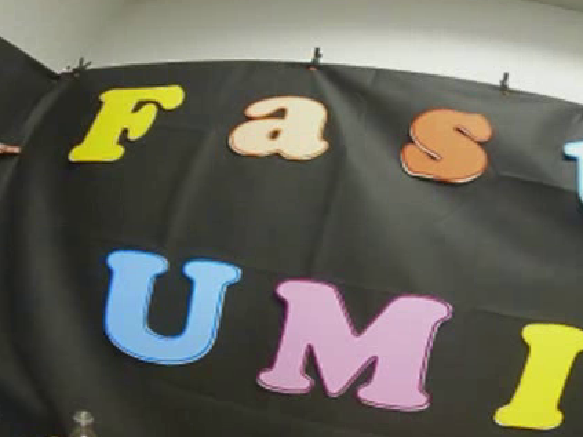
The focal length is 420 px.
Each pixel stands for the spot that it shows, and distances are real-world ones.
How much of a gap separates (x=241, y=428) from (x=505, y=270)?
64.9 centimetres

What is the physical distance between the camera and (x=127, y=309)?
880 millimetres

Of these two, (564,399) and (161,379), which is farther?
(161,379)

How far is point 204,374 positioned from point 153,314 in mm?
188

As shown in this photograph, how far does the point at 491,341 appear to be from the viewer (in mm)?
702

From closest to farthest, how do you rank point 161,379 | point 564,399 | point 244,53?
point 564,399
point 161,379
point 244,53

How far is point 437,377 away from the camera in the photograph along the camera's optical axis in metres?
0.702

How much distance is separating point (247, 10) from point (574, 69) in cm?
98.0

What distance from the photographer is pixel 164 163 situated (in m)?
0.972

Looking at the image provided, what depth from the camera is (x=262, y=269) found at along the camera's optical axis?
84.5 centimetres

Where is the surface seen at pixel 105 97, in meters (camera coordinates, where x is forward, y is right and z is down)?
(1.016, -0.520, -0.417)

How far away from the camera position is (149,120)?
39.91 inches

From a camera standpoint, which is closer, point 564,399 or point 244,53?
point 564,399

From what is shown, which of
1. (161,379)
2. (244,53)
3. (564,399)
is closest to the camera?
(564,399)

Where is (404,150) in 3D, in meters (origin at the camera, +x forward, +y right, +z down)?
(0.873, 0.235, -0.174)

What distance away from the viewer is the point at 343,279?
0.806 m

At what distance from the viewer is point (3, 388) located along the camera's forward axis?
2.765 ft

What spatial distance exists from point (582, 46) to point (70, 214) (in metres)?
1.546

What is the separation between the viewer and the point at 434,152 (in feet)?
2.823

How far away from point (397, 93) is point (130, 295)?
80.7 centimetres

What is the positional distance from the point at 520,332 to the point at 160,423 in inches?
31.52

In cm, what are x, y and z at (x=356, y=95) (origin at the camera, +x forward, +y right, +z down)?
(93.0, 13.8, -33.4)
